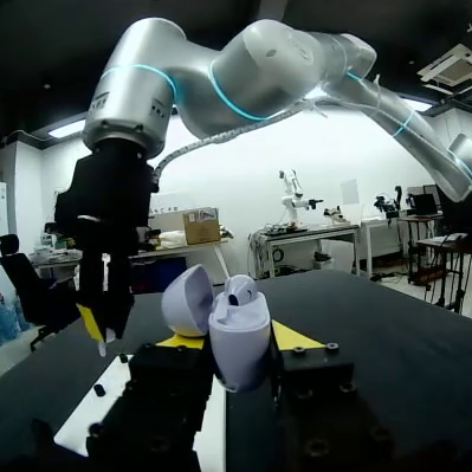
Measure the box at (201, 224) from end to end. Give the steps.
Real size ≈ 34.3 cm
Opposite edges: (199, 208), (204, 242)
Size in the image = sqrt((204 - 199)^2 + (242 - 208)^2) = 34 px
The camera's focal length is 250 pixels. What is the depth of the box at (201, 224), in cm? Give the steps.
Depth = focal length * real size / size in the image = 250 * 34.3 / 34 = 252.2 cm
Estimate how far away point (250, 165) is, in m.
3.136
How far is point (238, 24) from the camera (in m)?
2.218
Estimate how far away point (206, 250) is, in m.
3.039
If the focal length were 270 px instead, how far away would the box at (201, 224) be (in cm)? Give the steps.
Depth = focal length * real size / size in the image = 270 * 34.3 / 34 = 272.4 cm
